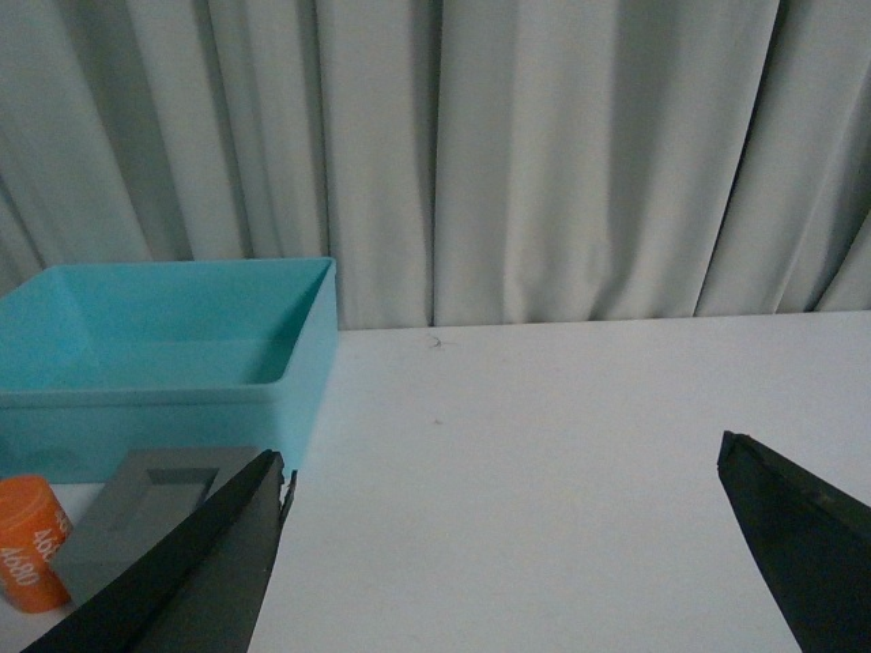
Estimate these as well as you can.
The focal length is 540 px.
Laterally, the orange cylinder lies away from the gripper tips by 25cm left.
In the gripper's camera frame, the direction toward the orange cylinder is down.
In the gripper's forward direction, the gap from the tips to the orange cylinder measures 15cm.
